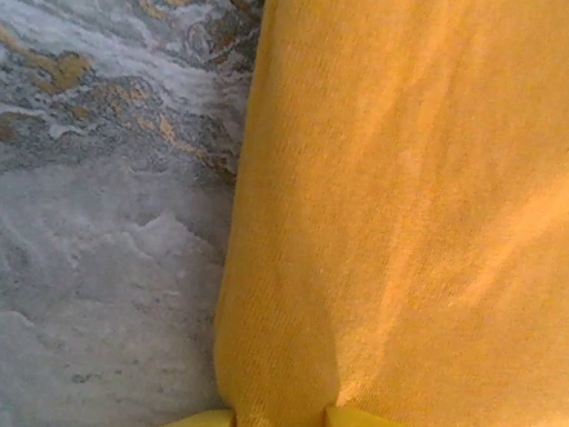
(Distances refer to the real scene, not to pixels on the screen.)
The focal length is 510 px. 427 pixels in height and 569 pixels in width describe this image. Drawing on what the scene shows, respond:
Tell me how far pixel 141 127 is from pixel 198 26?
1.7cm

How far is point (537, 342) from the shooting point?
10.9 cm

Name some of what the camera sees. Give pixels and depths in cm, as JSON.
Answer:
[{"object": "orange t-shirt", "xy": [461, 181], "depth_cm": 9.7}]

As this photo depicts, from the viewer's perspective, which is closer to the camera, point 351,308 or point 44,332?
point 44,332

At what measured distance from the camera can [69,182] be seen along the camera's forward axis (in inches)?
2.80

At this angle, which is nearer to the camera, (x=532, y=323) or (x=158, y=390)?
(x=158, y=390)

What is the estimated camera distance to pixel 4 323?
0.229ft

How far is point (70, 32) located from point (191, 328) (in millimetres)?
48

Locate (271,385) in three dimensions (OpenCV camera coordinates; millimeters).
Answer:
(-2, 29, 85)

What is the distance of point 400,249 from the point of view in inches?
3.72

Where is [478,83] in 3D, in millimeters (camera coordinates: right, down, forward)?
(36, -24, 95)

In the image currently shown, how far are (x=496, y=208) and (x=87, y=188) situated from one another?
7.5 centimetres

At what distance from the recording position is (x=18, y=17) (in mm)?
66

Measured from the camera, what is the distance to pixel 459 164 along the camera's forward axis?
0.096m

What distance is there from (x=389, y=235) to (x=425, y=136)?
0.062ft

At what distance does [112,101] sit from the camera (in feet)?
0.238

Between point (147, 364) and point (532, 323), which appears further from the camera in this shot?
point (532, 323)

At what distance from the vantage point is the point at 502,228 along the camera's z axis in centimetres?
10.2
